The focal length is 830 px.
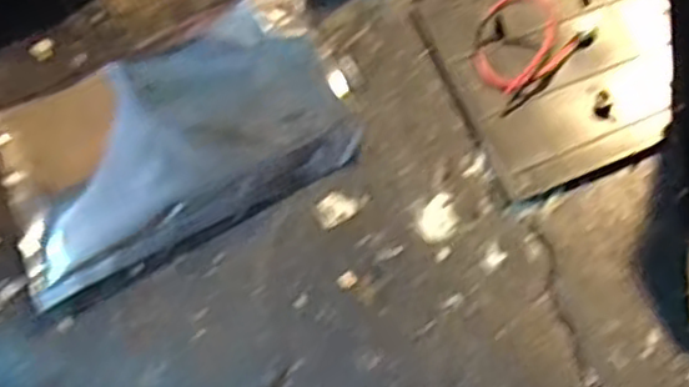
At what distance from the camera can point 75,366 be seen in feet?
1.008

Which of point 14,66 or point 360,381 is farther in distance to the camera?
point 14,66

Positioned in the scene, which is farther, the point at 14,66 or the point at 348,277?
the point at 14,66

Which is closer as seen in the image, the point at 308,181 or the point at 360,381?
the point at 360,381

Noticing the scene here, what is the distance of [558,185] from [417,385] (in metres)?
0.083

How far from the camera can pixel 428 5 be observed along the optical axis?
1.108 ft

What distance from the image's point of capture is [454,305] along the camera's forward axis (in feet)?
0.894

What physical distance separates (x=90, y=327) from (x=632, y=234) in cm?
18.8

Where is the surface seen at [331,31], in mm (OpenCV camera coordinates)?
(-5, -67, 346)

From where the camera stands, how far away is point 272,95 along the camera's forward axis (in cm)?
31.8

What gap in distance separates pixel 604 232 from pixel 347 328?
91 mm

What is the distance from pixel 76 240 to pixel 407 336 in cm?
12.2

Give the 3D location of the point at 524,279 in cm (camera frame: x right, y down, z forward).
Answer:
(5.9, 2.8, 27.0)

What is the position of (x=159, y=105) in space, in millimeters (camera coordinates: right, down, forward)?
(-66, -33, 324)

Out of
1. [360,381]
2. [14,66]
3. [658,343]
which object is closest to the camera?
[658,343]

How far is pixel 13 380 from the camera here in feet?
1.023

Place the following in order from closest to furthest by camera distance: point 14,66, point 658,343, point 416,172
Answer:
point 658,343 < point 416,172 < point 14,66

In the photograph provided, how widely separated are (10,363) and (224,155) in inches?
3.86

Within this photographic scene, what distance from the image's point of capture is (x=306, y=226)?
0.303 meters

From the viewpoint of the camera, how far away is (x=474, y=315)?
0.882 feet

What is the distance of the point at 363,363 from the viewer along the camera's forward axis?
0.273 meters

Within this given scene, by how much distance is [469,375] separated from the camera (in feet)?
0.852

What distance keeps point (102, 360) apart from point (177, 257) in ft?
0.132
